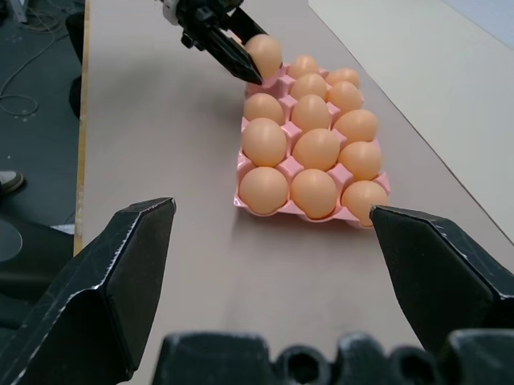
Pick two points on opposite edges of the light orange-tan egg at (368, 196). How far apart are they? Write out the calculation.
Physical size ≈ 3.3 cm
Edges: (352, 213), (379, 186)
Apparent size = √((379 − 352)² + (213 − 186)²) = 38 px
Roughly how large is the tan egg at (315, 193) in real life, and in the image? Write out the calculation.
Physical size ≈ 4.1 cm
Edges: (298, 174), (332, 211)
Apparent size = √((332 − 298)² + (211 − 174)²) = 50 px
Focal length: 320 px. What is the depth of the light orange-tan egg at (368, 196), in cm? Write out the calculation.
Distance from the camera = focal length × physical size ÷ apparent size = 320 × 3.3 ÷ 38 = 27.8 cm
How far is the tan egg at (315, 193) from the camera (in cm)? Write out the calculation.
Distance from the camera = focal length × physical size ÷ apparent size = 320 × 4.1 ÷ 50 = 26.2 cm
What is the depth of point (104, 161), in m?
0.292
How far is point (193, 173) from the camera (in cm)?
29.9
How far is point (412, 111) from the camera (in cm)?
42.3
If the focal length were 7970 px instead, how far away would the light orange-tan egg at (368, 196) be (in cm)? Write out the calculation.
Distance from the camera = focal length × physical size ÷ apparent size = 7970 × 3.3 ÷ 38 = 692.1 cm
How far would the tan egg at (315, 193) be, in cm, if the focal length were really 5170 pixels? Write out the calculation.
Distance from the camera = focal length × physical size ÷ apparent size = 5170 × 4.1 ÷ 50 = 423.9 cm
